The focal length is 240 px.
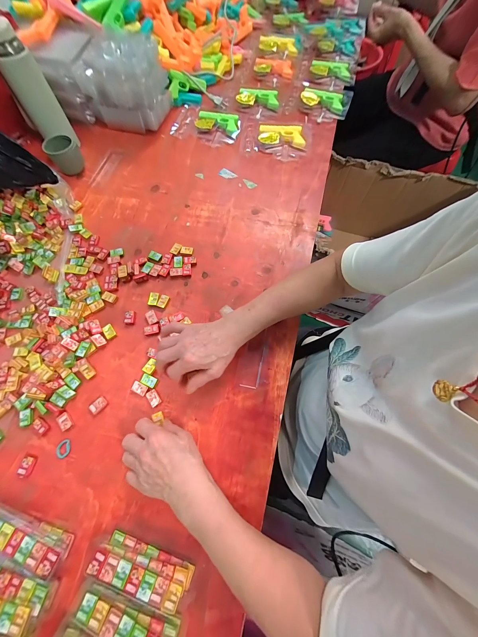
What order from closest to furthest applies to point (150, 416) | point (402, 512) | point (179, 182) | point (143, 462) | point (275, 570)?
point (402, 512), point (275, 570), point (143, 462), point (150, 416), point (179, 182)

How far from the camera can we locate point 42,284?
47.9 cm

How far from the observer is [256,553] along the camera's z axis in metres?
0.261

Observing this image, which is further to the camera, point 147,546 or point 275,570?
point 147,546

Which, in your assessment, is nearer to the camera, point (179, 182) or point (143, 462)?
point (143, 462)

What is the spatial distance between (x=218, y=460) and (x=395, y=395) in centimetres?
26.4

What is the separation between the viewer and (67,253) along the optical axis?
19.71 inches

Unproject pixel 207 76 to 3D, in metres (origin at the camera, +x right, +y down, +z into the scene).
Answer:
(-0.090, -0.697, 0.697)

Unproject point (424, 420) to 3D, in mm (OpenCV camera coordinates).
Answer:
(168, 92, 219)

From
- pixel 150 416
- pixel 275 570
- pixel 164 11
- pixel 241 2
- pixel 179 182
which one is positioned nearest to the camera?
pixel 275 570

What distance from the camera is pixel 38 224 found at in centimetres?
51.7

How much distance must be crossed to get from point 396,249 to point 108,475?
51.0cm

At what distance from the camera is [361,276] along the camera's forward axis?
336mm

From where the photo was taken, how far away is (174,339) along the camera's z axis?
0.373 metres

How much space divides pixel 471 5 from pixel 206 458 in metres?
1.216

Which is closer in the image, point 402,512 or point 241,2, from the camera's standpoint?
point 402,512

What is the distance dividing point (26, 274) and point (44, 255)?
50 mm

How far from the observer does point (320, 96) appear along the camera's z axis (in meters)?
0.654

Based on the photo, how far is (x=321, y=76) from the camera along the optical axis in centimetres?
70.8

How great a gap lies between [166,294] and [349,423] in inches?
14.55

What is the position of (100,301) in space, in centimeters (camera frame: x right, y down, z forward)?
(-26.4, -3.2, 46.0)

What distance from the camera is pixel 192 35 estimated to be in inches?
27.06

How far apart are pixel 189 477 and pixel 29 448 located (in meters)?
0.280
